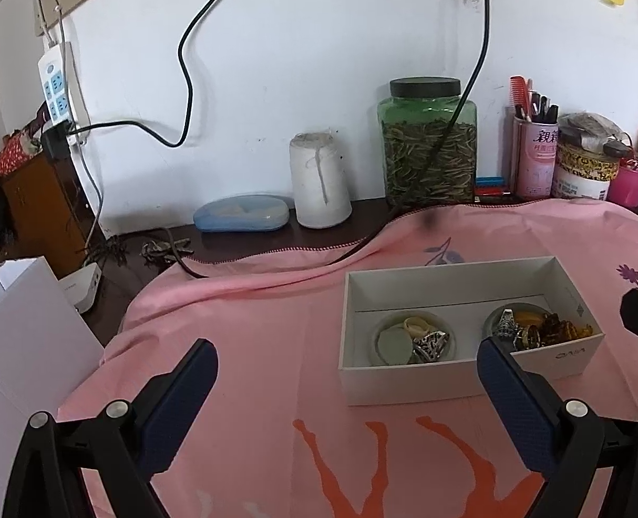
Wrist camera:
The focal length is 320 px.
Say the depth of point (439, 31). Answer in cm. No need to be exact.
31 cm.
Is point (414, 95) less than 45 cm from the camera? (yes/no)
Yes.
How much distance separates the camera from point (413, 10)? Answer in cm. No need to be exact.
30 cm.
